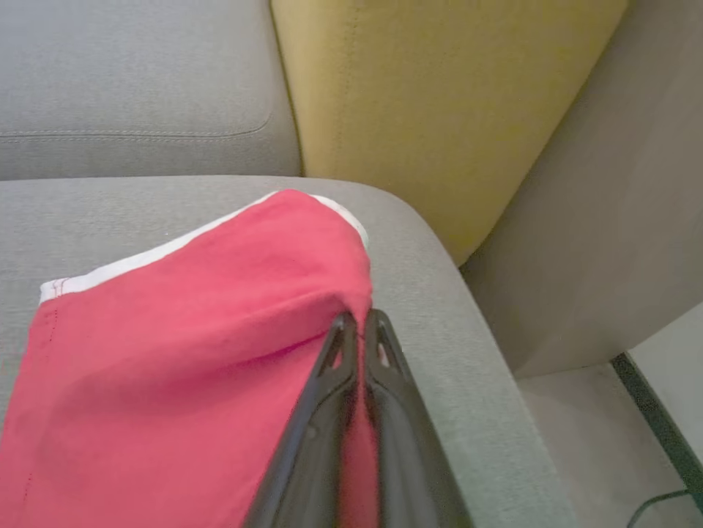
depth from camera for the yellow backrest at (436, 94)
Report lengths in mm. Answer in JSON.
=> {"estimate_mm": 377}
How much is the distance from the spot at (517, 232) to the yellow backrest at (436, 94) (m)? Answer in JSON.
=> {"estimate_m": 0.285}
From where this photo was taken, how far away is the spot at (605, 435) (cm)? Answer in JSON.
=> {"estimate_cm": 58.6}
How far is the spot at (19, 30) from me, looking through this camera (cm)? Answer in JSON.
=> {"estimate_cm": 49.0}
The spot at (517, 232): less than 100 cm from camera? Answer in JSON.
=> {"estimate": true}
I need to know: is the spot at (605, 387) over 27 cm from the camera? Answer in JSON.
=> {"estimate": true}
